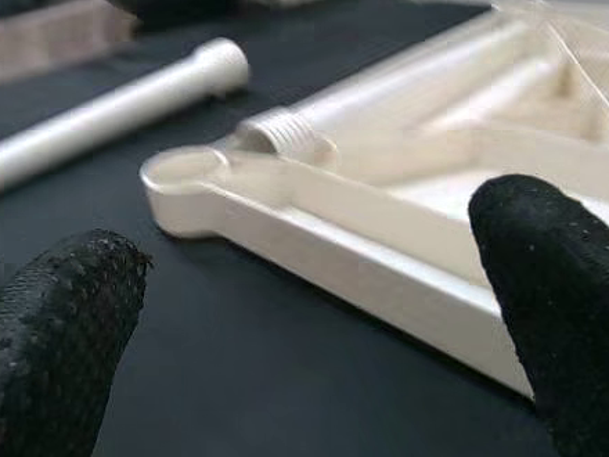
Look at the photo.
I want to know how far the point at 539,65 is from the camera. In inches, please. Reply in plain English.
About 20.3 in from the camera.
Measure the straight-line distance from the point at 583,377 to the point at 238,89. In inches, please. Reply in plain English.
Just about 20.6 in.
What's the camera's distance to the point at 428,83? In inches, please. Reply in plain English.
17.8 in.
